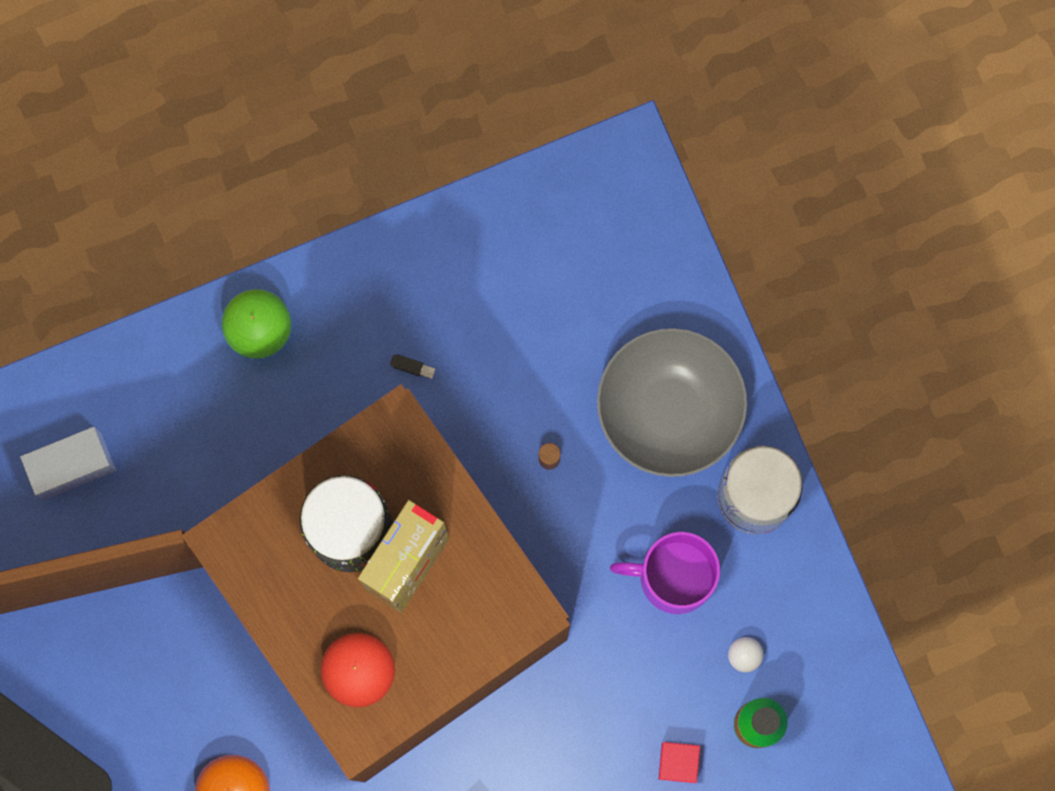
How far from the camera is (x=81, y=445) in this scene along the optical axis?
3217 mm

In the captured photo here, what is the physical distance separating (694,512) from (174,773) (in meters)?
0.662

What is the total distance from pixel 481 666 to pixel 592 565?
33.3 cm

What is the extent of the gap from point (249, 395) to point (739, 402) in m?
0.564

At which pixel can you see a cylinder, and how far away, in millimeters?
[549, 456], 3219 millimeters

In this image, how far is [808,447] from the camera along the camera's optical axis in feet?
13.705

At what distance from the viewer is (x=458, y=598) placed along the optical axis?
9.729ft

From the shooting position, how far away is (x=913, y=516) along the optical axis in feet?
13.656

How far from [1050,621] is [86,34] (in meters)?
1.673

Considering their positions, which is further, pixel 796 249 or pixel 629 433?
pixel 796 249

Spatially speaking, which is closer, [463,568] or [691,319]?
[463,568]

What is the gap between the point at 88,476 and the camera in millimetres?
3231

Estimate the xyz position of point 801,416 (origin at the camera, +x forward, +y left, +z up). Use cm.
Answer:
(418.4, -40.3, -3.0)

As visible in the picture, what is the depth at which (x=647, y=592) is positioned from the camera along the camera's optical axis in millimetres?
3196

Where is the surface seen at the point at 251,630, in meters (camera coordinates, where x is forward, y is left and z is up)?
(2.961, 0.288, -0.245)

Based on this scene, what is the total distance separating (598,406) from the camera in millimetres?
3226

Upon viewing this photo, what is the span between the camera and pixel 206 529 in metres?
2.976

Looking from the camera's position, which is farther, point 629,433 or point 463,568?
point 629,433

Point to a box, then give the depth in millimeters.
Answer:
[404,556], 2793 millimeters
